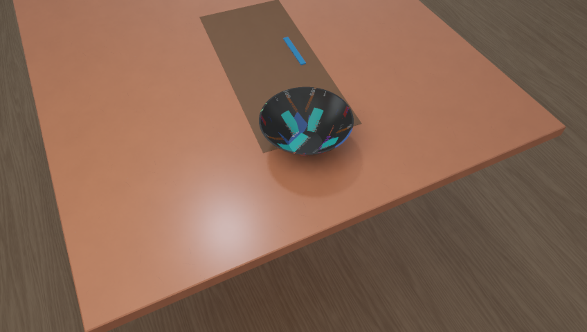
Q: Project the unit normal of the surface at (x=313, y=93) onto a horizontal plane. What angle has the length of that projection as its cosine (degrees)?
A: 32
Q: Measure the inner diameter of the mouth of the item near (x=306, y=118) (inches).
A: 7.0
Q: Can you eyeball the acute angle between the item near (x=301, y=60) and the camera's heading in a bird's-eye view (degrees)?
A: 23
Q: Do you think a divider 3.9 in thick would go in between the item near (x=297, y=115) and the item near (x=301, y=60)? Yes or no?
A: Yes
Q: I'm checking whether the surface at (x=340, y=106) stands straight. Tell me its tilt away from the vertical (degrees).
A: 33
